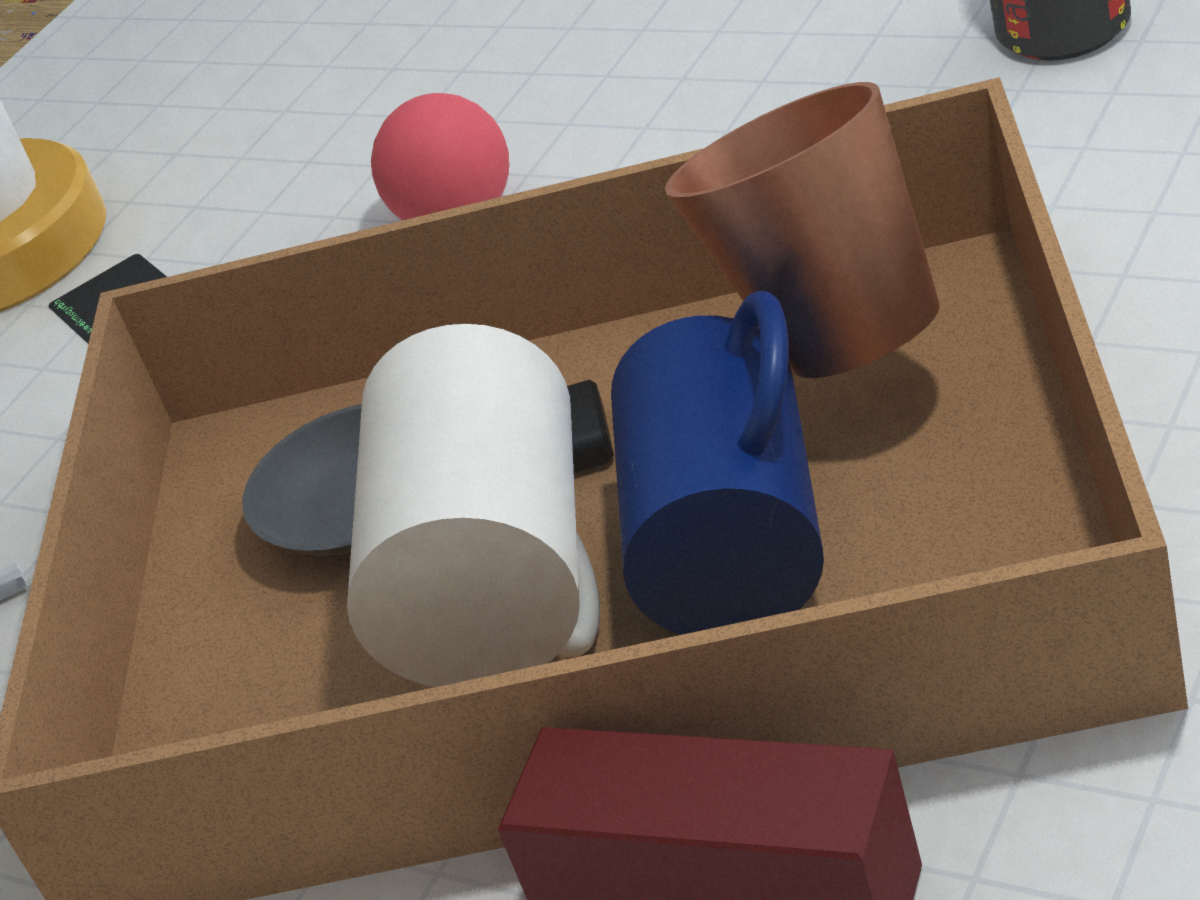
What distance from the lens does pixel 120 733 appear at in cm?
88.4

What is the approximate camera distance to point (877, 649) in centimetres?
73.9

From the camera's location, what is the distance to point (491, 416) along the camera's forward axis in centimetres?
80.2

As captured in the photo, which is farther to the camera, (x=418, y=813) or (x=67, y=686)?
(x=67, y=686)

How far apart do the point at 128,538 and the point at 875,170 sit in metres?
0.35

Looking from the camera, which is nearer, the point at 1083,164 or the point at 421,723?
the point at 421,723

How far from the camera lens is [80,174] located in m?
1.18

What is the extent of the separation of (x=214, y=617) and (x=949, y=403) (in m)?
0.31

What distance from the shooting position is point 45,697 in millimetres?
823

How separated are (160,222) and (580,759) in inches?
21.85

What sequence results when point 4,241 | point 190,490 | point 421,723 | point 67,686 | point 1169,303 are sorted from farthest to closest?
1. point 4,241
2. point 190,490
3. point 1169,303
4. point 67,686
5. point 421,723

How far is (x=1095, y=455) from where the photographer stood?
32.45 inches

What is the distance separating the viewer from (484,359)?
32.59 inches

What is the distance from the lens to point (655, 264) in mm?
995

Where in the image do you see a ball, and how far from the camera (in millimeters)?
(438, 156), 1064 millimeters

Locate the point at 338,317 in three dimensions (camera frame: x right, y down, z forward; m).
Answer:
(-0.116, -0.059, 1.006)

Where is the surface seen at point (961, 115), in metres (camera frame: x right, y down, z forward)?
(0.152, -0.140, 0.954)

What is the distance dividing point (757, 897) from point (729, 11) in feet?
2.07
